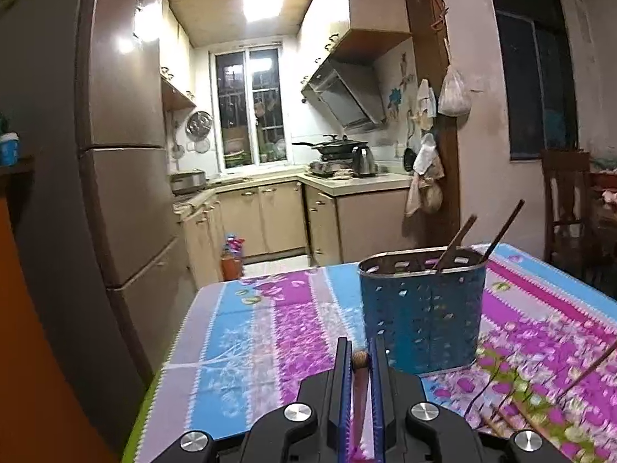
A card covers exactly one half of the image, left or right. Which half must it be if the part of the fridge at column 124, row 191 is showing? right
Would the wooden chair at column 566, row 207 have to move rightward in the picture to reach its centre? no
If this photo were printed and then turned round through a full circle, which side would the wooden chair at column 566, row 207 be on, left or right? right
Want the blue perforated utensil holder at column 423, row 317 farther from the image centre? Push it from which side, right or left? left
